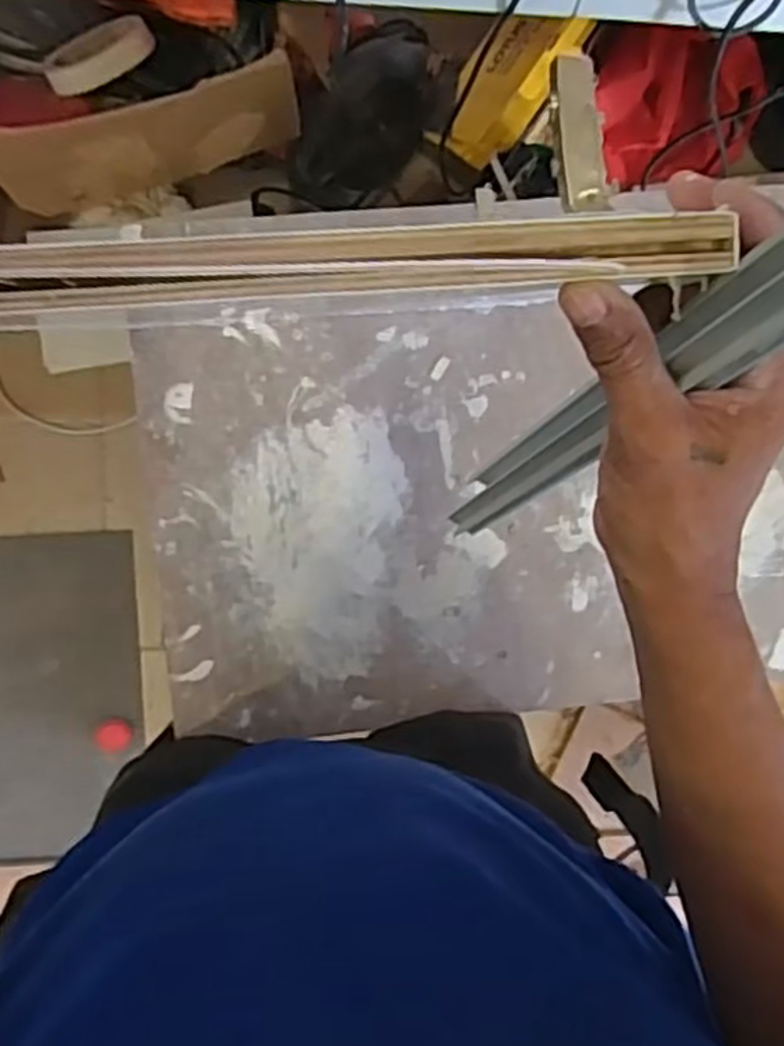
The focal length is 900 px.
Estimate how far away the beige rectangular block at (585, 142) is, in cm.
36.7
